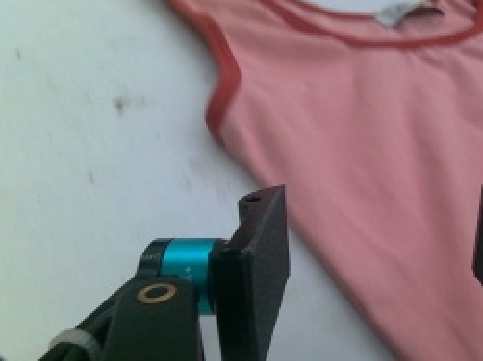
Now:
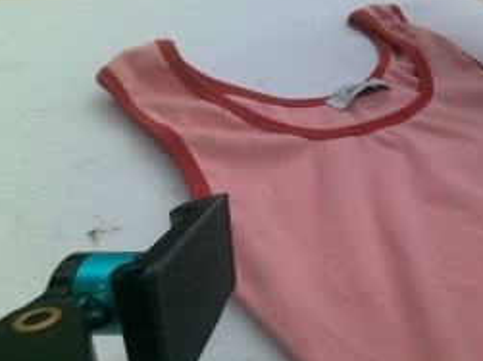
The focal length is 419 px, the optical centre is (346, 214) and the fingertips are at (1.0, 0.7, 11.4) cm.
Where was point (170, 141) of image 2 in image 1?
[207, 28]
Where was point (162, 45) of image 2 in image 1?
out of view
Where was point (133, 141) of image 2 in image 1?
[171, 27]
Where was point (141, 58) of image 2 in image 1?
out of view
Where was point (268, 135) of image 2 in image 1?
[308, 37]
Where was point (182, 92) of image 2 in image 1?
out of view
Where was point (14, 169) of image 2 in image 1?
[52, 39]
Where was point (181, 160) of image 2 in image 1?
[216, 47]
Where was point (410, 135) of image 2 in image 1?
[460, 57]
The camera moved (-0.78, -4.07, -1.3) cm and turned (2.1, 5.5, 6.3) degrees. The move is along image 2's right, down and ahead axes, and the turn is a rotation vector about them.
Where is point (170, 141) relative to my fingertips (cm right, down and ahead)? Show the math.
In image 1: (207, 28)
Lens distortion: small
With the camera's turn undone = (207, 28) rotated by (-2.1, -5.5, -6.3) degrees = (144, 58)
Shift in y = 58 - 141 = -83 px
Pixels from centre = 58 - 214 = -156 px
Depth = (focal length · move down - pixels from centre · move ahead) / shift = (419 · (-4.07) - (-156) · (-1.3)) / (-83) = (-1705.33 - 202.8) / (-83) = -1908.13 / (-83) = 23.0 cm
Right of the camera = (x - centre x) · depth / focal length = (170 - 346) · 23.0 / 419 = -9.7 cm
Down from the camera = (y - centre y) · depth / focal length = (141 - 214) · 23.0 / 419 = -4.0 cm
Offset = (right, down, depth) - fingertips = (-9.7, -4.0, 23.0) - (1.0, 0.7, 11.4) = (-10.7, -4.7, 11.6) cm
Between the fingers? no
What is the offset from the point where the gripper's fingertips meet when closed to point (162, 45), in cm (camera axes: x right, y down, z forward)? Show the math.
In image 1: out of view, so can't triangulate
Estimated depth ≈ 25.8 cm
Right of the camera ≈ -11.4 cm
Down from the camera ≈ -10.6 cm
Offset = (right, down, depth) - fingertips = (-11.4, -10.6, 25.8) - (1.0, 0.7, 11.4) = (-12.4, -11.3, 14.4) cm
Between the fingers? no
